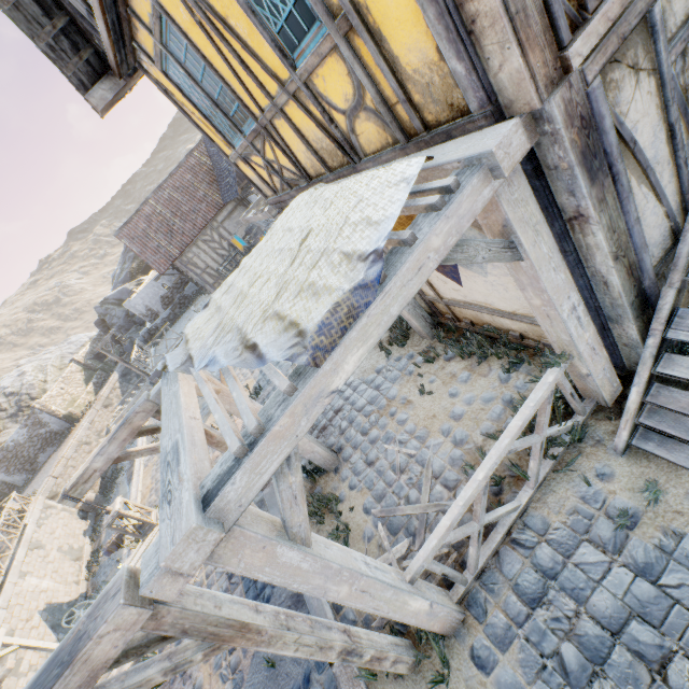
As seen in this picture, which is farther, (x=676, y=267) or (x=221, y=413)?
(x=676, y=267)

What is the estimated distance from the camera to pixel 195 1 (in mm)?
3182

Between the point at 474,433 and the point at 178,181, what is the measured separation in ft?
74.1

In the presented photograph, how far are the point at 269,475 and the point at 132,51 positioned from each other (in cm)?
643

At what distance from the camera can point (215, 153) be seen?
1825 cm

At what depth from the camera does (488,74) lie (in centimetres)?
203

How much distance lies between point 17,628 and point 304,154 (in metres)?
19.8

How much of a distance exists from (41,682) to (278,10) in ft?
14.9

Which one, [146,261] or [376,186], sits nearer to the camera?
[376,186]

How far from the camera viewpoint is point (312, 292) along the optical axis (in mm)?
2275

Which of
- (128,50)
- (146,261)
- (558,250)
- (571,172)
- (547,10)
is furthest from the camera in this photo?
(146,261)

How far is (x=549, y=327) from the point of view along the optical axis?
3020mm

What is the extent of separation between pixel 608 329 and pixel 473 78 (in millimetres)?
2568

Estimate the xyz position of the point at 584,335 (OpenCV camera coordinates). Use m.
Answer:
(2.08, -0.08, 2.99)

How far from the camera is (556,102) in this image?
6.40 feet

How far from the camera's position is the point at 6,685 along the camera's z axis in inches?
444

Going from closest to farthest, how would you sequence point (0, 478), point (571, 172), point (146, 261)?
point (571, 172)
point (146, 261)
point (0, 478)

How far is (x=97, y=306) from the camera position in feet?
111

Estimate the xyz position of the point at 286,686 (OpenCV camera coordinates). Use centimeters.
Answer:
(-68, 402, 405)

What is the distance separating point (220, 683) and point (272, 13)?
297 inches

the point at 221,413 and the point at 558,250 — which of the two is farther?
the point at 558,250

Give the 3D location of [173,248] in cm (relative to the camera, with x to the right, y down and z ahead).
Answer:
(-962, -543, 1942)

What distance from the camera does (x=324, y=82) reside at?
295 cm
